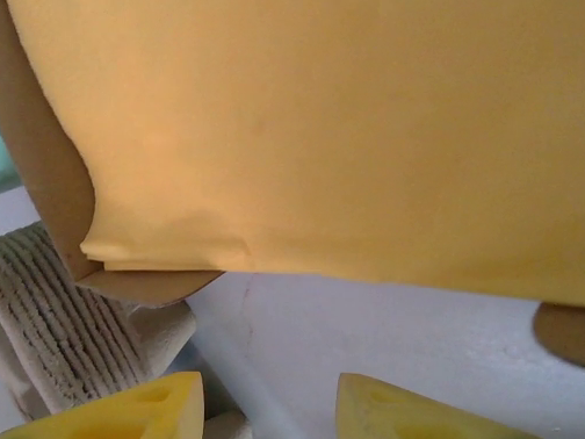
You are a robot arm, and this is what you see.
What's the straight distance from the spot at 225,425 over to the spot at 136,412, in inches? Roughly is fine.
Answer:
7 in
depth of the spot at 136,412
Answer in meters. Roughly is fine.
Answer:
0.07 m
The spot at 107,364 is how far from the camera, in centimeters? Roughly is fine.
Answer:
17 cm
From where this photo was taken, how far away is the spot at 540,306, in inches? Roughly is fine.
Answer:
3 in
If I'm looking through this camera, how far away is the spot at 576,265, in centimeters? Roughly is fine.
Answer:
6 cm
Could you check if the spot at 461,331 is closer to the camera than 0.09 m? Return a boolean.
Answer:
False
